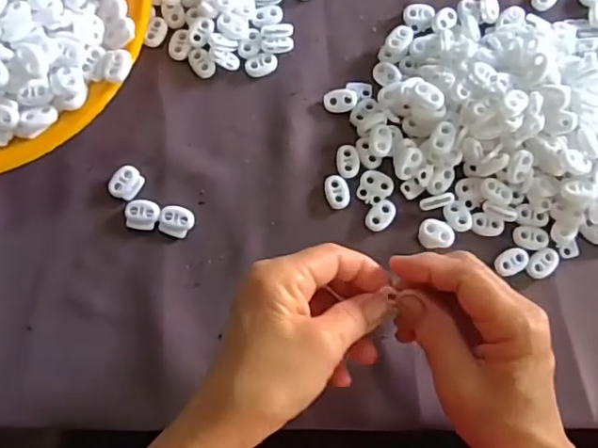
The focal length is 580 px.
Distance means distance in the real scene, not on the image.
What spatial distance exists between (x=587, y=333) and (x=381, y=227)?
148mm

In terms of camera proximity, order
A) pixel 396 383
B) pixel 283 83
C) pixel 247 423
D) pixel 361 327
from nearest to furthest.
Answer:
1. pixel 247 423
2. pixel 361 327
3. pixel 396 383
4. pixel 283 83

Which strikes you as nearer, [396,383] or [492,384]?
[492,384]

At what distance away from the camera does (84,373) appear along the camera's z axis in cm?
35.7

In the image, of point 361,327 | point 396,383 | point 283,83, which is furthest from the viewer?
point 283,83

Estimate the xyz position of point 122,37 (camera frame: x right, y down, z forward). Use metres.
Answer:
(-0.111, -0.117, 0.365)

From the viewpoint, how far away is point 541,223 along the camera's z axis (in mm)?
384

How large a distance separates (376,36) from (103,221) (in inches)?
9.01

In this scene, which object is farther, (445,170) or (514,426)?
(445,170)

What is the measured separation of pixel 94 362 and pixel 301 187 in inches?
6.73

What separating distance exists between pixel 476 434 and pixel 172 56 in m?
0.31

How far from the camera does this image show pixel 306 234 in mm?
382

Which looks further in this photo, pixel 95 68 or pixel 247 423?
pixel 95 68

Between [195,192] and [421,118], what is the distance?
15.7 centimetres

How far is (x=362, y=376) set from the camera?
36.3cm

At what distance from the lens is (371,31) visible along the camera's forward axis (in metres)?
0.42

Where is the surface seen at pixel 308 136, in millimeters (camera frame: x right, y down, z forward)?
(6, -60, 396)

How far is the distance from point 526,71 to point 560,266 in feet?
0.43

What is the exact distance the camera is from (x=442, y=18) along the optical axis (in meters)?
0.41

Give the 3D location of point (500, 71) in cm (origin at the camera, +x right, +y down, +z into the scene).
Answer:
(13.4, -10.2, 38.7)

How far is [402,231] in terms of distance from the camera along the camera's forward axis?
383 millimetres

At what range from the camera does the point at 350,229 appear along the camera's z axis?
0.38m

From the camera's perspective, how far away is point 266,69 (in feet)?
1.33
